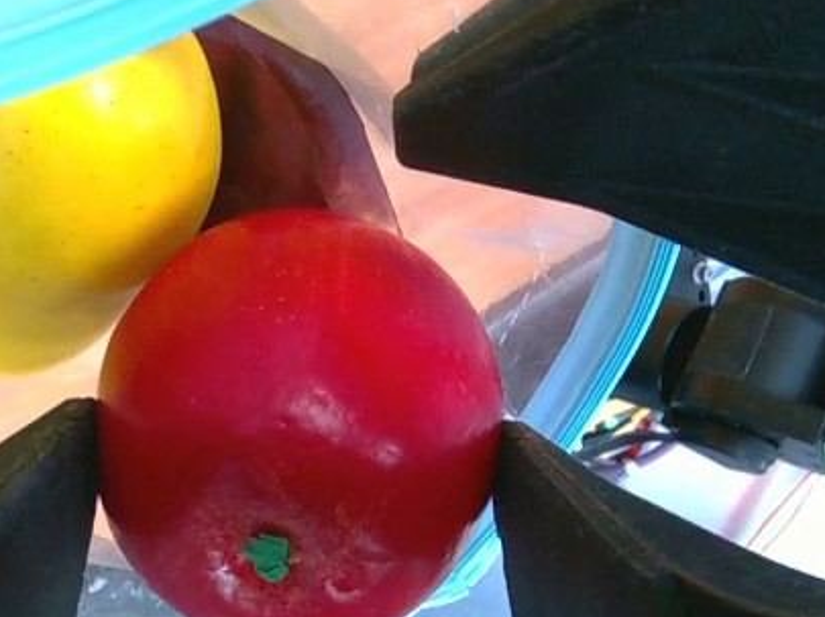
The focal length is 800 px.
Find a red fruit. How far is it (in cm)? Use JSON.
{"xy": [300, 385], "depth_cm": 11.5}
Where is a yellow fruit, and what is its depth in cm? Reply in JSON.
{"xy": [19, 218], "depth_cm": 13.9}
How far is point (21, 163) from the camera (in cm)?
13.2
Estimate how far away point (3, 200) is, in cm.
13.6
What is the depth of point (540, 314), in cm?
44.2
